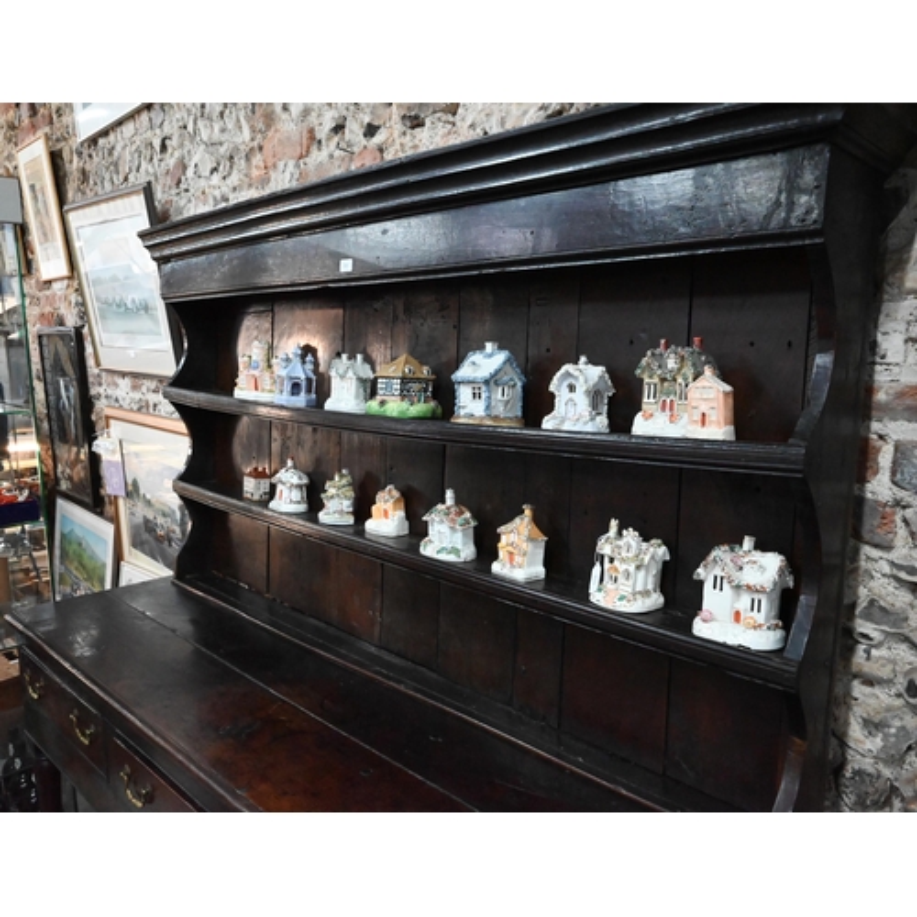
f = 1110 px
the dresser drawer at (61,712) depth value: 7.3 feet
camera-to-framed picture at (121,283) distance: 9.9 feet
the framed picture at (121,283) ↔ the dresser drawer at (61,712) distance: 4.2 feet
